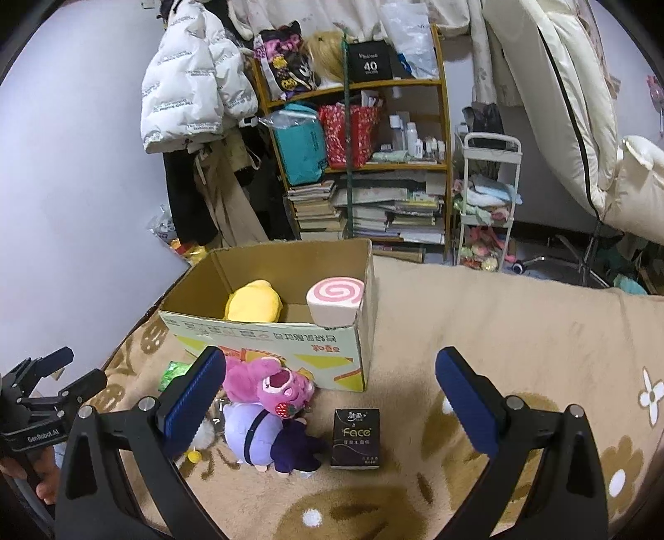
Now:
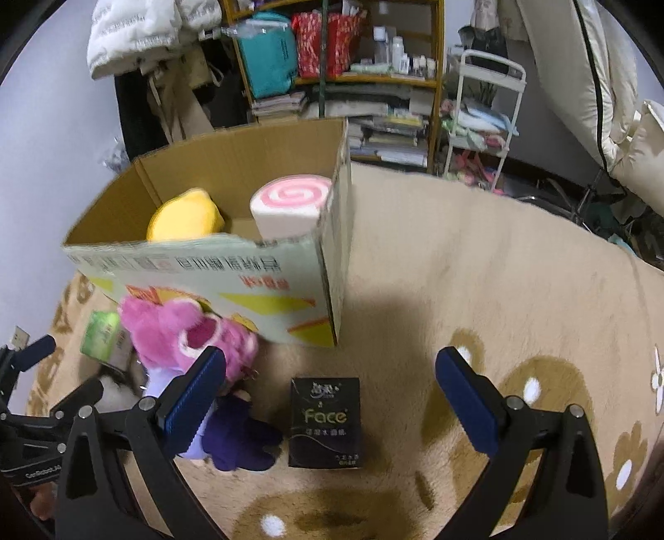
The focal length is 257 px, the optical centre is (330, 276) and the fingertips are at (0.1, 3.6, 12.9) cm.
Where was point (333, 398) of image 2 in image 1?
[362, 421]
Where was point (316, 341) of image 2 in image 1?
[351, 387]
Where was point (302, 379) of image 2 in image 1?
[342, 410]
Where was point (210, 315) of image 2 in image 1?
[285, 368]
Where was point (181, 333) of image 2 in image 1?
[265, 378]
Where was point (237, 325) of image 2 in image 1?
[301, 375]
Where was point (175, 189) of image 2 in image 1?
[244, 279]
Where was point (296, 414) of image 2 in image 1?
[337, 432]
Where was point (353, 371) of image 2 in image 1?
[375, 406]
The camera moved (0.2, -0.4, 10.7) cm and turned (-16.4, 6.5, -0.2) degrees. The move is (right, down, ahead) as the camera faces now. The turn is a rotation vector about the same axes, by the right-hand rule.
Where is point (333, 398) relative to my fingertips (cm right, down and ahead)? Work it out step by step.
Match in image 1: (362, 421)
Lens distortion: too large to triangulate
Depth ~ 15.4 cm
Right of the camera ~ 0.2 cm
Down from the camera ~ 8.0 cm
Offset = (right, down, depth) - fingertips = (0.2, 8.0, 15.4) - (0.1, 3.6, 12.9) = (0.1, 4.4, 2.5) cm
Between the fingers? no
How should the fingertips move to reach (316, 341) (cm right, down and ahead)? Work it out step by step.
Match in image 1: (351, 387)
Lens distortion: too large to triangulate
Depth ~ 17.5 cm
Right of the camera = (x - centre x) * depth / focal length = (316 - 330) * 17.5 / 257 = -1.0 cm
Down from the camera = (y - centre y) * depth / focal length = (341 - 276) * 17.5 / 257 = 4.4 cm
Offset = (right, down, depth) - fingertips = (-1.0, 4.4, 17.5) - (0.1, 3.6, 12.9) = (-1.1, 0.8, 4.6) cm
Between the fingers? no
